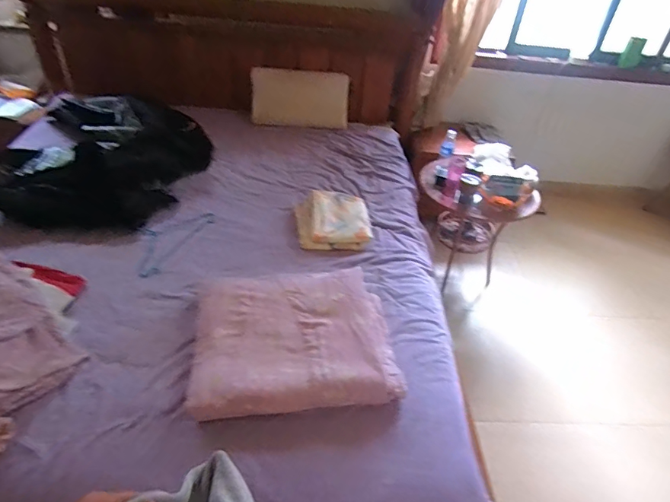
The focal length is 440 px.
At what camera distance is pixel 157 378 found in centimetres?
116.3

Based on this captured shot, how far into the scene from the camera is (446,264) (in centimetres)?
236.4

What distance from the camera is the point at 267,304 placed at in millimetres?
1302

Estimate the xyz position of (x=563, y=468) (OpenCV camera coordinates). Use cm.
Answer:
(87.4, 83.2, 167.6)

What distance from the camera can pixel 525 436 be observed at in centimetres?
173.9

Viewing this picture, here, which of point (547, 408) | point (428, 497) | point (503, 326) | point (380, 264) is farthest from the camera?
point (503, 326)

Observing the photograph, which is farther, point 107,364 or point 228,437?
point 107,364

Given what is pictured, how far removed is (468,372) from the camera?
6.890 feet

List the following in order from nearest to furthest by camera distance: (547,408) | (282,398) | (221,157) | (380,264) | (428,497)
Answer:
(428,497), (282,398), (380,264), (547,408), (221,157)

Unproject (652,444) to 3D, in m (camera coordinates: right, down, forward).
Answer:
(1.323, 0.808, 1.819)

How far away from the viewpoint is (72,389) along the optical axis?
1.121 m

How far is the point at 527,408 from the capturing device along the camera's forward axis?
182.3 centimetres

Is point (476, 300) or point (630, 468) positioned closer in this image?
point (630, 468)

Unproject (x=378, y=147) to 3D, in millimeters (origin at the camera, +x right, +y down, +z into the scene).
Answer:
(240, -567, 2404)

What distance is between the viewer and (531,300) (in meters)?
2.524

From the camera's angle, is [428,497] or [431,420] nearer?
[428,497]

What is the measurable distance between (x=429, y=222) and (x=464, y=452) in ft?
5.091

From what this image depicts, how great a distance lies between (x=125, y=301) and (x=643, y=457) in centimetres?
202.2

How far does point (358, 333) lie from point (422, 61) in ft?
6.754

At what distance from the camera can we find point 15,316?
114.3 cm

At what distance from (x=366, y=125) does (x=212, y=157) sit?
0.992 meters

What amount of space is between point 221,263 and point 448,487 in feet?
3.158

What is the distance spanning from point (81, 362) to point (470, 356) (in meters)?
1.665
